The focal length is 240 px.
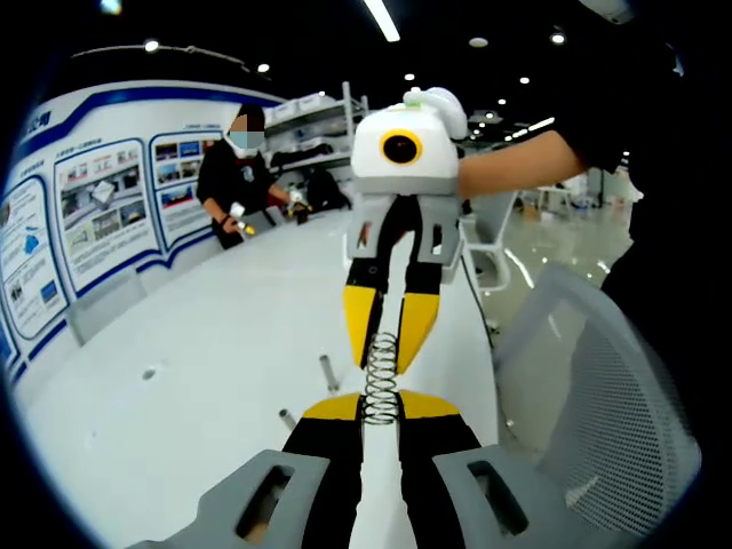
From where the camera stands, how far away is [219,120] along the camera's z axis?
1.871m

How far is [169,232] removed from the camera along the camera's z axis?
1.613m

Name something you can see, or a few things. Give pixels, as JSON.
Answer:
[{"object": "spring", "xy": [380, 371]}]

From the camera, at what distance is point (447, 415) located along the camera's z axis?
0.079m

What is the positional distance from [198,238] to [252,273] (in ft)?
6.030

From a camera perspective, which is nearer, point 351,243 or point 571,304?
point 351,243

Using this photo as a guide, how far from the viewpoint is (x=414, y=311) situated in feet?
0.439

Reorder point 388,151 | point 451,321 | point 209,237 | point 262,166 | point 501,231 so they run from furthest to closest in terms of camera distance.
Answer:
1. point 209,237
2. point 262,166
3. point 501,231
4. point 451,321
5. point 388,151

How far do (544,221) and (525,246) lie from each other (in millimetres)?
1784

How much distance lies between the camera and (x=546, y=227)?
125.55 inches

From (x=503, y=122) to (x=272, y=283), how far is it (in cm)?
582.8

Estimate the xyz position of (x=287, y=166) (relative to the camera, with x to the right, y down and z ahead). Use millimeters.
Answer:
(-896, -1210, 2272)

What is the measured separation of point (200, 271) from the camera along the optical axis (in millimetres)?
869

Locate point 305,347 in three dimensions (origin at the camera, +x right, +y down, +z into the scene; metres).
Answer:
(-0.112, 0.113, 0.390)

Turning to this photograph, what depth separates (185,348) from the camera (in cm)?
39.1

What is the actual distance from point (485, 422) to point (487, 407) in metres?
0.022

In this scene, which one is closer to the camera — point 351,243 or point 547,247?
point 351,243

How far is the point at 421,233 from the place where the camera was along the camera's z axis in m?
0.159
